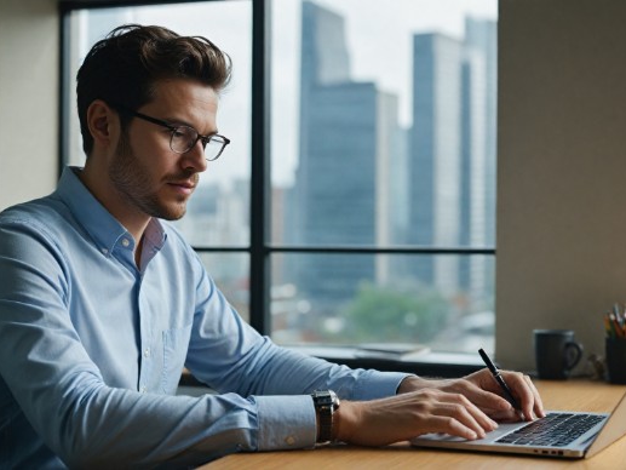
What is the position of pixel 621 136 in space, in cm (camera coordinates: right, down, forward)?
(93, -30, 304)

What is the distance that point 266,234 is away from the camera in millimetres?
3735

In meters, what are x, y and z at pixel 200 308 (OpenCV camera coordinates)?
(-0.24, 0.15, 2.13)

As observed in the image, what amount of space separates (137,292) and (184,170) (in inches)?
9.7

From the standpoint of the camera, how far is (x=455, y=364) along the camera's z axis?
3278 mm

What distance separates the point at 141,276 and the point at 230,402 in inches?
18.3

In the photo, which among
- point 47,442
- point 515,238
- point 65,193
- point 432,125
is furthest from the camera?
point 432,125

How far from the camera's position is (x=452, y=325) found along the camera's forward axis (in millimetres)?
3716

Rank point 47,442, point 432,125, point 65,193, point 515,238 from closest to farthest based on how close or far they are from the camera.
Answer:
1. point 47,442
2. point 65,193
3. point 515,238
4. point 432,125

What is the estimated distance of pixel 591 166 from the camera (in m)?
3.07

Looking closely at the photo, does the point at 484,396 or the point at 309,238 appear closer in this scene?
the point at 484,396

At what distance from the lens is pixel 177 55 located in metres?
1.91

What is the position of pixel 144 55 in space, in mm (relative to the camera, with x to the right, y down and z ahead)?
(-315, -336, 1885)

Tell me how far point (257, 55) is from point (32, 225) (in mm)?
2130

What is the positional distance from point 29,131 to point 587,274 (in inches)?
86.5

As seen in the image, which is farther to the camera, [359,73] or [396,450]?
[359,73]

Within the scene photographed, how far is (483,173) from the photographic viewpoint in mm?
3617

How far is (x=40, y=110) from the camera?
3.98 metres

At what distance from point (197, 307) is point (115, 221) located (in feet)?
1.10

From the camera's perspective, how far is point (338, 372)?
2.00m

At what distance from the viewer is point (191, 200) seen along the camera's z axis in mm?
4060

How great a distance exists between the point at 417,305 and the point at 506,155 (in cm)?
88

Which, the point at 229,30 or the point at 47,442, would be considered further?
the point at 229,30
